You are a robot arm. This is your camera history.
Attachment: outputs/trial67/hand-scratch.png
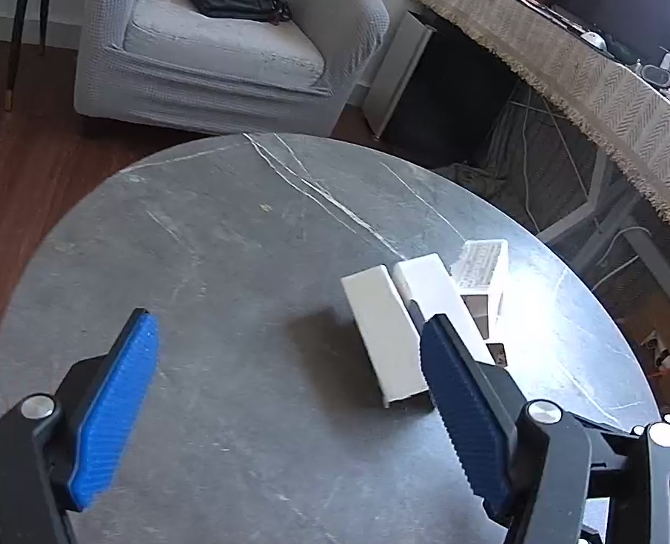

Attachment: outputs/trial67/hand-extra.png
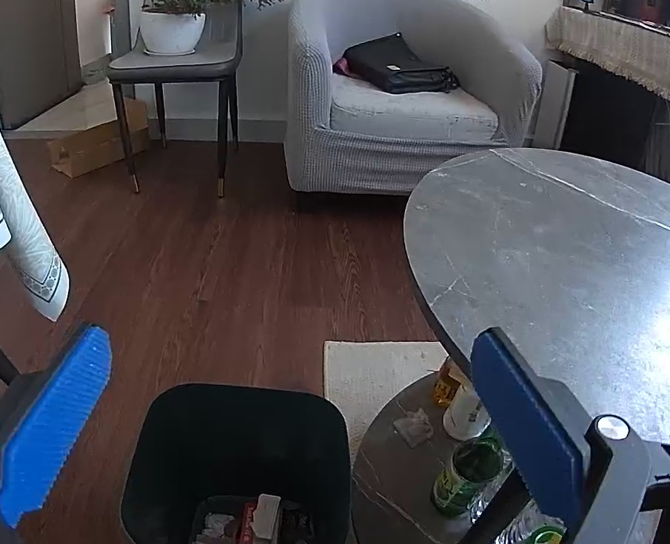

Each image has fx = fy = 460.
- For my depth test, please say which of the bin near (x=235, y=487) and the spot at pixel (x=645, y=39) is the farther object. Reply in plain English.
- The spot at pixel (x=645, y=39) lies farther out.
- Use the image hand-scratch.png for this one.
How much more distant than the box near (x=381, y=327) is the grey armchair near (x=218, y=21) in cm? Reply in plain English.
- By about 71.3 cm.
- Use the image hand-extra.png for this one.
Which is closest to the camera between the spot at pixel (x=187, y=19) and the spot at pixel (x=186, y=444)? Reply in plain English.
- The spot at pixel (x=186, y=444) is closest.
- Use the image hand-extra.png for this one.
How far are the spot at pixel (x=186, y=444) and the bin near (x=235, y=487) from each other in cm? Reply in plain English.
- Estimated: 15.3 cm.
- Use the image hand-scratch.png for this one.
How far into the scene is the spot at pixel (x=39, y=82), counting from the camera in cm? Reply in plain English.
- About 109.2 cm from the camera.
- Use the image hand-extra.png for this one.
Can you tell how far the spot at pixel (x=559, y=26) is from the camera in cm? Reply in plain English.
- The camera is 149.8 cm from the spot at pixel (x=559, y=26).
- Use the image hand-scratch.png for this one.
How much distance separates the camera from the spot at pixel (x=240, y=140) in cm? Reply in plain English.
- It's roughly 35.1 cm from the lens.
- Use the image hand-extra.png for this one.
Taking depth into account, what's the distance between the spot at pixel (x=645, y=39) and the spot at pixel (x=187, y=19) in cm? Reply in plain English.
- Looks like 144.9 cm.
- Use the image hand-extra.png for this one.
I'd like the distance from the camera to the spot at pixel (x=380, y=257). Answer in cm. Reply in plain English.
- Looks like 122.1 cm.
